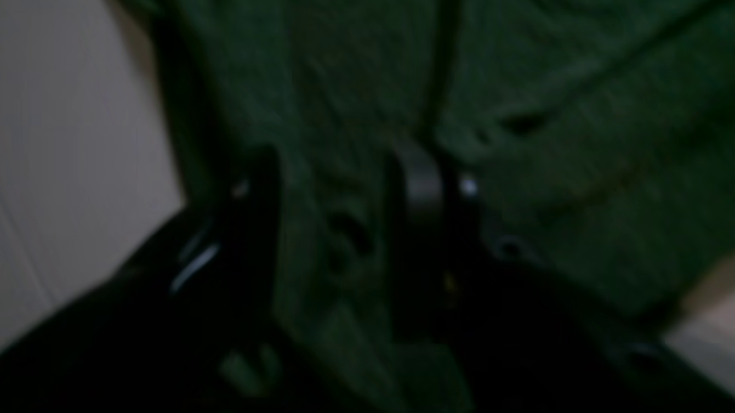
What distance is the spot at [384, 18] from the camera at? 18.4 centimeters
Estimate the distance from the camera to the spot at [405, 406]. 15.2 centimeters
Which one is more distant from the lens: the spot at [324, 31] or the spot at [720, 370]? the spot at [324, 31]
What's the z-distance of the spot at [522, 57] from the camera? 17.4 centimeters
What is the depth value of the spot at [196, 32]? 18.6 centimeters
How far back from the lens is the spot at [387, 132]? 17.5 centimeters
